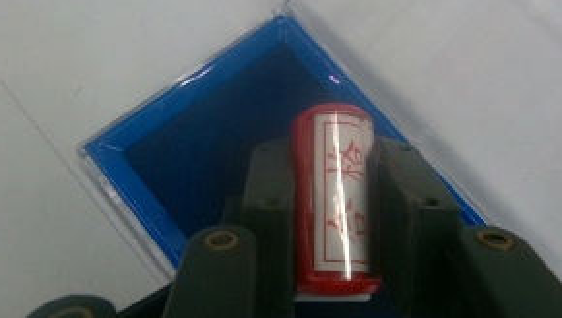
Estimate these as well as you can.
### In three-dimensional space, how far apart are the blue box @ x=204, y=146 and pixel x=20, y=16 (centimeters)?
9.4 cm

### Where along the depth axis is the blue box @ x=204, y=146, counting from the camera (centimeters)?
13.5 cm

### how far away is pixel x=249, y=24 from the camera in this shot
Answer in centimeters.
16.7 cm

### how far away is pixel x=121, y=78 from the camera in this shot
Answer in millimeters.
156 mm

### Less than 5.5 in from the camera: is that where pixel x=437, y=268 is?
Yes

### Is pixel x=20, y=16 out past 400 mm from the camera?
No

